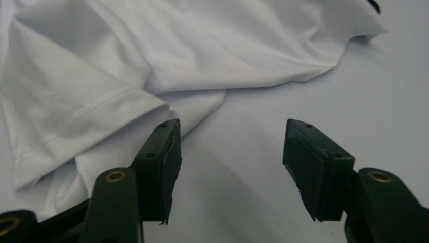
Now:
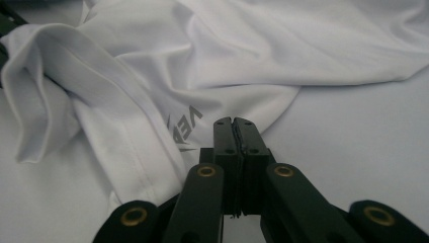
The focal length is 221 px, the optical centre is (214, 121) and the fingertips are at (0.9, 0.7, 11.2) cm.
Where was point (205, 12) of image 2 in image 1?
[138, 24]
